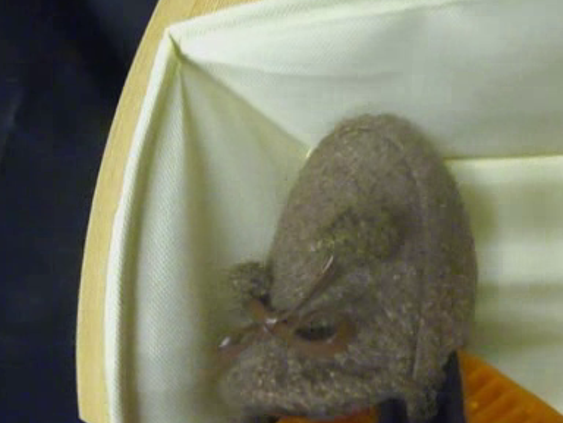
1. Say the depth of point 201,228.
196 mm
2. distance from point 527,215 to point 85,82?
793 mm
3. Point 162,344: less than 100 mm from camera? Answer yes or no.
No
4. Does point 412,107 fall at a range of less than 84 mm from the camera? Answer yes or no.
No
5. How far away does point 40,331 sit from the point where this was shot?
687 mm
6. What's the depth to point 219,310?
195 mm
